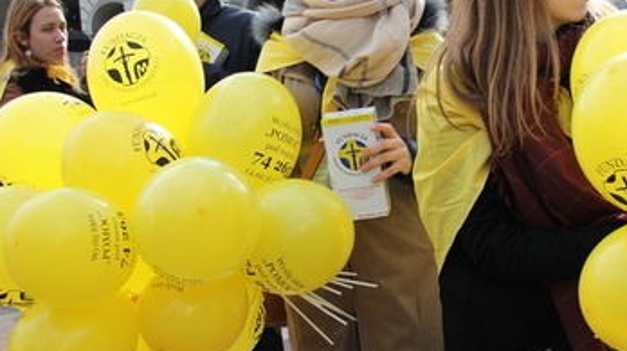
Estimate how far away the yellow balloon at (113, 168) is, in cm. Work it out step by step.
Endpoints: (75, 126), (165, 165)
True span ≈ 27.6 cm
Span in pixels = √((165 − 75)² + (165 − 126)²) = 98 px
Focal length ≈ 890 px
Depth = focal length × true span / span in pixels = 890 × 27.6 / 98 = 250.7 cm
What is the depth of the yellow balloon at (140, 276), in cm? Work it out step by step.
Endpoints: (144, 261), (127, 294)
True span ≈ 11.0 cm
Span in pixels = √((144 − 127)² + (294 − 261)²) = 37 px
Depth = focal length × true span / span in pixels = 890 × 11.0 / 37 = 264.6 cm
